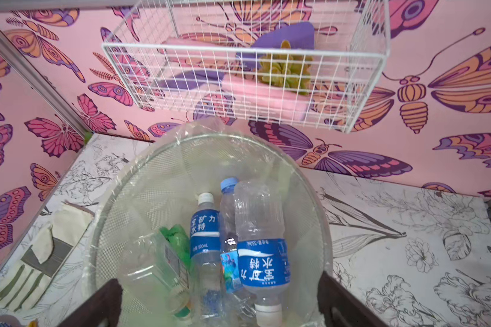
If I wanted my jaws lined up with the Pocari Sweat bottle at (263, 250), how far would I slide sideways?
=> 1.9 inches to the right.
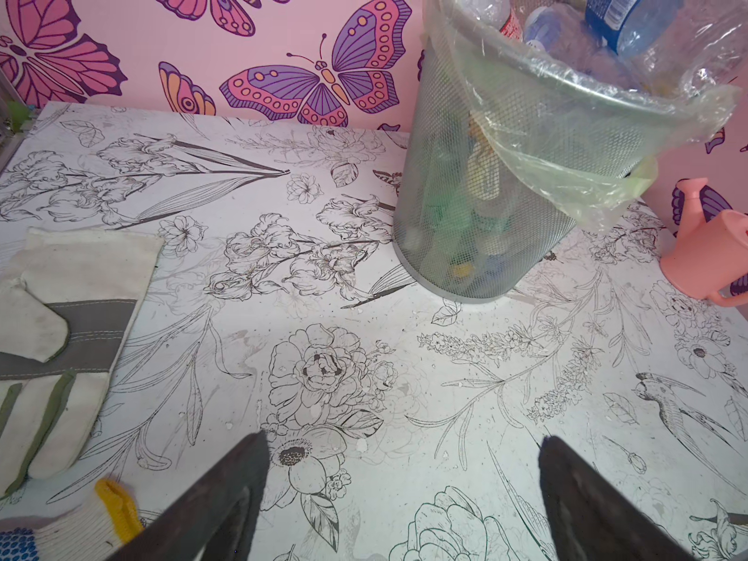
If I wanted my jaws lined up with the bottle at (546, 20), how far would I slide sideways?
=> 5.7 inches to the right.
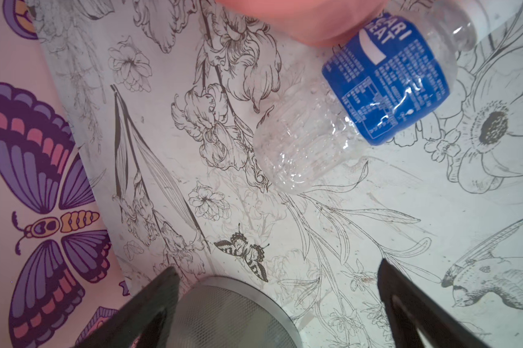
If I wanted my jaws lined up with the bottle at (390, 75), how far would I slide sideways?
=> 2.3 inches to the right.
